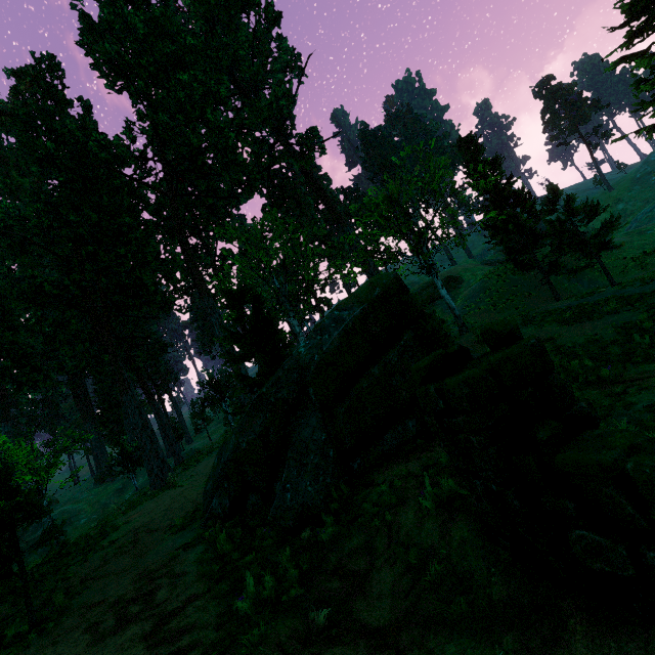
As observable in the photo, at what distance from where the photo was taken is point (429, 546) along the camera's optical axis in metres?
4.38

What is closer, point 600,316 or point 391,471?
point 391,471

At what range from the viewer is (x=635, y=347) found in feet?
27.5

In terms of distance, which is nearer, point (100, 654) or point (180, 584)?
point (100, 654)

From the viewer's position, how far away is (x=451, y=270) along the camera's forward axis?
48094mm

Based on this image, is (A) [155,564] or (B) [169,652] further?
(A) [155,564]

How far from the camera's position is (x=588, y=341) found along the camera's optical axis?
32.9ft

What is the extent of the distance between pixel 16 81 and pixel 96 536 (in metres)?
37.0

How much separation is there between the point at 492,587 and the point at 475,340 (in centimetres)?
1097

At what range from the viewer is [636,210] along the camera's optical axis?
49.7 m

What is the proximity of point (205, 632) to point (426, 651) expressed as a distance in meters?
3.22

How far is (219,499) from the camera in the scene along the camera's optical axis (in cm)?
898

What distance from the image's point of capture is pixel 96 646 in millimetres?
5316

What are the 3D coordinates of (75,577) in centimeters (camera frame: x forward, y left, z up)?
(988, 761, -755)

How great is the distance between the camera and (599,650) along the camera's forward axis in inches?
91.4

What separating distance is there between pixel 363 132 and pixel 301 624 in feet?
219

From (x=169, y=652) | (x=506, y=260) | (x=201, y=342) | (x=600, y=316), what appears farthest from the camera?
(x=201, y=342)

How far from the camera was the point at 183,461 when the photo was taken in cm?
2648

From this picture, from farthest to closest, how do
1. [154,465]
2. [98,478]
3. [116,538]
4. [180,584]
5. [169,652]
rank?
[98,478] > [154,465] > [116,538] > [180,584] > [169,652]

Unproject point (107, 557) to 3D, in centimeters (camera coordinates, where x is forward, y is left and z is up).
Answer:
(1055, 707, -740)

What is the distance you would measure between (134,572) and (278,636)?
5934mm

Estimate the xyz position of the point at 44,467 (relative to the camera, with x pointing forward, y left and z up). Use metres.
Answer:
(18.50, 15.99, -7.89)

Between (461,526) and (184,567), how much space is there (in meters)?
5.94
